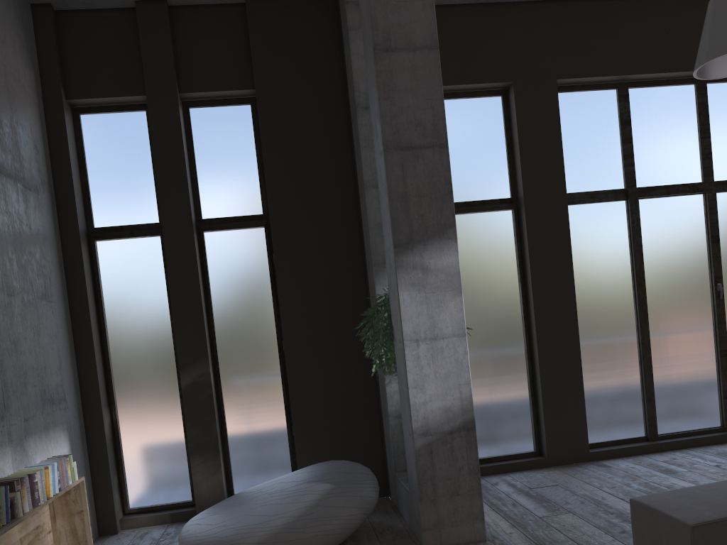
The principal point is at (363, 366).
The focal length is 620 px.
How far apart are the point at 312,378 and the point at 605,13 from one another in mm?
5177

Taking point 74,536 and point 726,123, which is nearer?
point 74,536

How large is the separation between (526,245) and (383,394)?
2.44m

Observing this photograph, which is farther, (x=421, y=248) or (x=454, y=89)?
(x=454, y=89)

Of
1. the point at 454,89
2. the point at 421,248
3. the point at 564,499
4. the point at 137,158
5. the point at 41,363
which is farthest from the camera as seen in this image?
the point at 454,89

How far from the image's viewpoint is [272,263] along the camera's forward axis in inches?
257

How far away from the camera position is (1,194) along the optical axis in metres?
4.77

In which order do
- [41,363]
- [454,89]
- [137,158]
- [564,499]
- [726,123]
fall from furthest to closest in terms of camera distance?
[726,123] > [454,89] > [137,158] > [564,499] > [41,363]

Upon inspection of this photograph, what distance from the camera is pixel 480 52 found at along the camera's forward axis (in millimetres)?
6734

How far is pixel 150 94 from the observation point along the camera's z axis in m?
6.03

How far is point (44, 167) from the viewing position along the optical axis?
5.75 meters

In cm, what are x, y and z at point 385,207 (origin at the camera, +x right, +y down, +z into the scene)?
(17, -123, 481)

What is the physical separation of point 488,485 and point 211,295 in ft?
11.5

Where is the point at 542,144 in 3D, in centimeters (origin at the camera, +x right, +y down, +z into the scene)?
(197, -244, 686)

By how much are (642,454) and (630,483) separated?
50.5 inches

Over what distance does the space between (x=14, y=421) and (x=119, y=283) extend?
2199mm

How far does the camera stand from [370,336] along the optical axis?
5353 millimetres

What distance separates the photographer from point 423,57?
4.66m

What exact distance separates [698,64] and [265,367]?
456cm

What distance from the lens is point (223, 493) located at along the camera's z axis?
6.26 metres

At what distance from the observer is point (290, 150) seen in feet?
20.4

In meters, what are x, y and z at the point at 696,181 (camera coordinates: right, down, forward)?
(3.91, -2.17, 7.31)
